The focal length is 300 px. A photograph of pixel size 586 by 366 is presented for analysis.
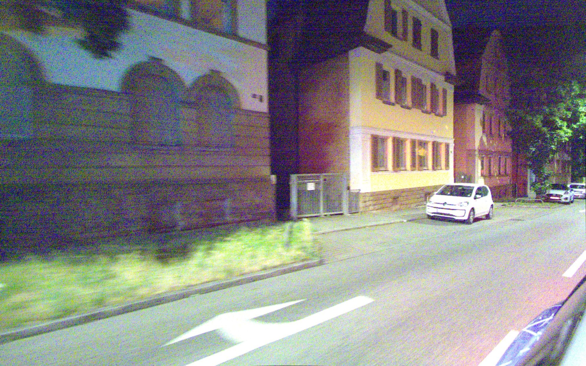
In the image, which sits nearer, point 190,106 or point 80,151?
point 80,151

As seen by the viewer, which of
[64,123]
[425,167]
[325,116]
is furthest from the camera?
[425,167]

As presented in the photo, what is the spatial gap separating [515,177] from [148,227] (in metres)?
36.7

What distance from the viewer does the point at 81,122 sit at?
20.6ft

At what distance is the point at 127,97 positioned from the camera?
6.86 m

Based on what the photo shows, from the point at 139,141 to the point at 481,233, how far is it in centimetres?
971

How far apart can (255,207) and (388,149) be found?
790 centimetres

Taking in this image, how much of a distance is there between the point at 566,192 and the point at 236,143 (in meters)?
26.9

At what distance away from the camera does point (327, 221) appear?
9.93 metres

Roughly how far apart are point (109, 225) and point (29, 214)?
1.36 metres

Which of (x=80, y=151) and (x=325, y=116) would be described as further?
(x=325, y=116)

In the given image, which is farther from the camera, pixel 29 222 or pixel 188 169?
pixel 188 169

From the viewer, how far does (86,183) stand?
636 cm

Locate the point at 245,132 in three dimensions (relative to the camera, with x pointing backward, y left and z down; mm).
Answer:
(-8873, 1276, -1322)

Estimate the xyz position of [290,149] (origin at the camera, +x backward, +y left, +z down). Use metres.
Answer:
(-16.08, -0.07, -1.52)

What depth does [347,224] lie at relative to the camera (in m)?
9.56

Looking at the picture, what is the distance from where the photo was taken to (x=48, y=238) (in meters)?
5.94

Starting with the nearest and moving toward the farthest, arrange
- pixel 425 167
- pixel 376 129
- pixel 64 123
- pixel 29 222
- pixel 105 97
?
pixel 29 222 < pixel 64 123 < pixel 105 97 < pixel 376 129 < pixel 425 167

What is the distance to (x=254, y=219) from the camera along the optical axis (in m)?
9.12

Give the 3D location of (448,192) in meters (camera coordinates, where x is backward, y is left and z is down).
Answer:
(-13.46, -7.07, 0.57)

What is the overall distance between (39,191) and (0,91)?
6.22 ft

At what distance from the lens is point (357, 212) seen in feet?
40.6

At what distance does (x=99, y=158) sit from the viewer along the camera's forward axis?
651 cm
